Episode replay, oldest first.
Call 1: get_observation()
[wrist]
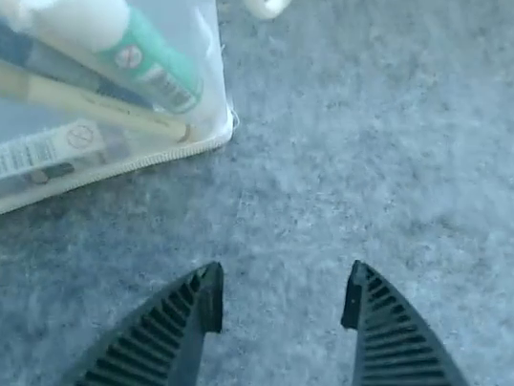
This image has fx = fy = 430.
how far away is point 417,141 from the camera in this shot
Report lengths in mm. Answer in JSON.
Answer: {"estimate_mm": 205}
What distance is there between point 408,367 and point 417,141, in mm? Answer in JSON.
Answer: {"estimate_mm": 143}
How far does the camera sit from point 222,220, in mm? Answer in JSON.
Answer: {"estimate_mm": 183}
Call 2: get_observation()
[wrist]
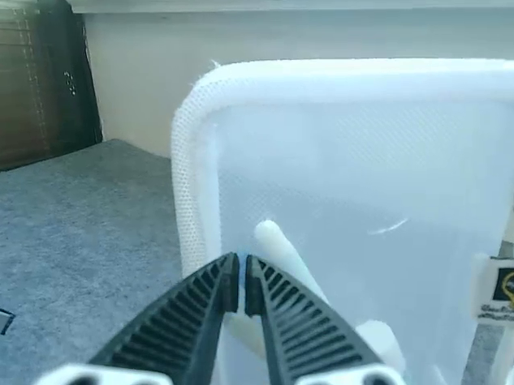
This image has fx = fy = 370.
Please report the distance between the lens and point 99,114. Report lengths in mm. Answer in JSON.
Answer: {"estimate_mm": 763}
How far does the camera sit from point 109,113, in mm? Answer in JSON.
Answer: {"estimate_mm": 740}
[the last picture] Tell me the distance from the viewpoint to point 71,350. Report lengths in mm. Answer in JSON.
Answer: {"estimate_mm": 276}
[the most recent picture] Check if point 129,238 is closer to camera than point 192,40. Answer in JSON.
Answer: {"estimate": true}
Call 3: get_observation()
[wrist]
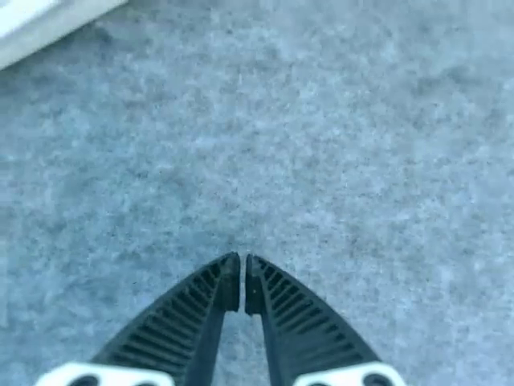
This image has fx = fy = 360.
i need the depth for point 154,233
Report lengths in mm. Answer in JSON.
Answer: {"estimate_mm": 139}
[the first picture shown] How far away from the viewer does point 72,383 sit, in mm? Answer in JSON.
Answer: {"estimate_mm": 79}
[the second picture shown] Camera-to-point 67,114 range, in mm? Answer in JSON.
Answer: {"estimate_mm": 747}
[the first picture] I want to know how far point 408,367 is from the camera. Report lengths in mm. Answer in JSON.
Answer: {"estimate_mm": 83}
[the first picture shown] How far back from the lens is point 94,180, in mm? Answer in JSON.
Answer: {"estimate_mm": 187}
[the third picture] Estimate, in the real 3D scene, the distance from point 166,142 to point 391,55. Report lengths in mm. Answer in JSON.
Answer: {"estimate_mm": 100}
